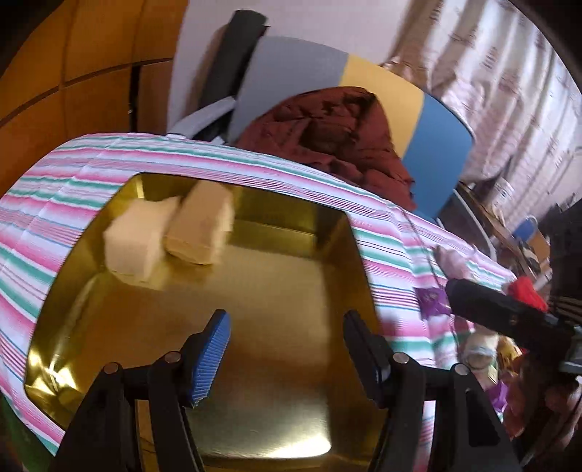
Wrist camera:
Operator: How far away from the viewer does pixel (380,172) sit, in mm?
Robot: Maybe 670 millimeters.
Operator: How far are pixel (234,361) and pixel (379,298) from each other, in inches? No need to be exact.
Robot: Estimated: 7 inches.
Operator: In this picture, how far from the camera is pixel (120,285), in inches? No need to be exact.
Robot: I'd say 7 inches.
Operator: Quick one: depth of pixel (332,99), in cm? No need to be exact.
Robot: It's 67 centimeters away.
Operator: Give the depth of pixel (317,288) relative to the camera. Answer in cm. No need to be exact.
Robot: Somewhere near 24 centimeters.
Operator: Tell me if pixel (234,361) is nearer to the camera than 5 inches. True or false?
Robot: false
